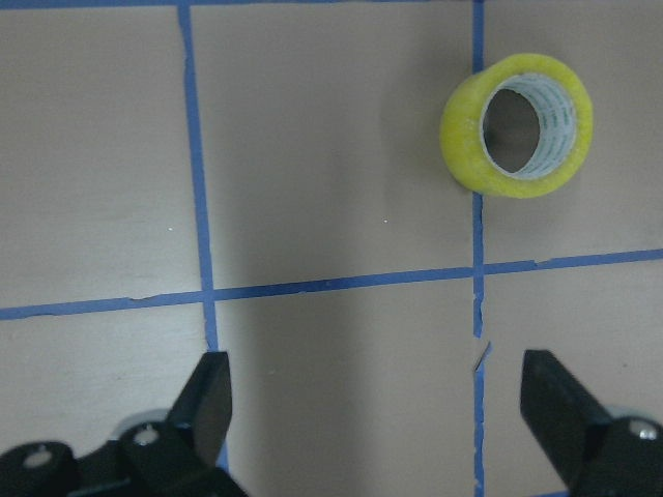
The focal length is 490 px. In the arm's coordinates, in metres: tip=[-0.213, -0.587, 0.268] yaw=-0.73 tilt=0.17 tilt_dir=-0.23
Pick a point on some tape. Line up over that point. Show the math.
Tape: at (551, 87)
Going straight down, the gripper lands at: (314, 254)
Offset right in the image ~ 0.183 m
Offset up in the image ~ 0.133 m
Image right, in the arm's axes = (cos(yaw), sin(yaw)) = (cos(-0.73), sin(-0.73)) = (0.745, -0.667)
Image up, in the arm's axes = (-sin(yaw), cos(yaw)) = (0.667, 0.745)
Move = offset right * image right + offset up * image up = 0.183 * (0.745, -0.667) + 0.133 * (0.667, 0.745) = (0.225, -0.023) m
Target = tip + move = (-0.213, -0.587) + (0.225, -0.023) = (0.012, -0.610) m
Distance to move = sqrt(0.225**2 + (-0.023)**2) = 0.226 m
Lined up before the move (within 0.02 m)? 0.226 >= 0.02, so no
